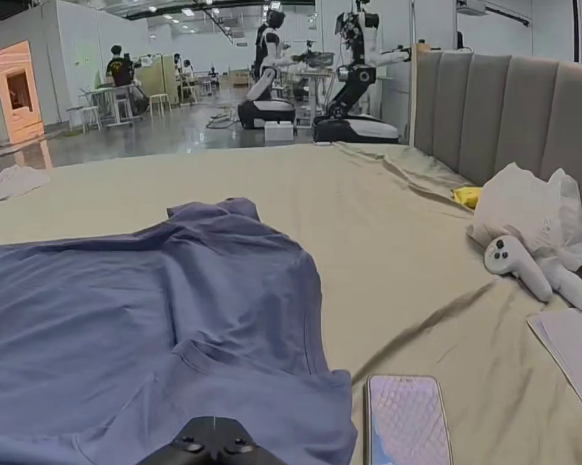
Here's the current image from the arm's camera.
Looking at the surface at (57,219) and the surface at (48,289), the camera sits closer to the surface at (48,289).
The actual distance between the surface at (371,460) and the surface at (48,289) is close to 18.1 inches.
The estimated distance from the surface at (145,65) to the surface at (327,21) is 142.4 inches.
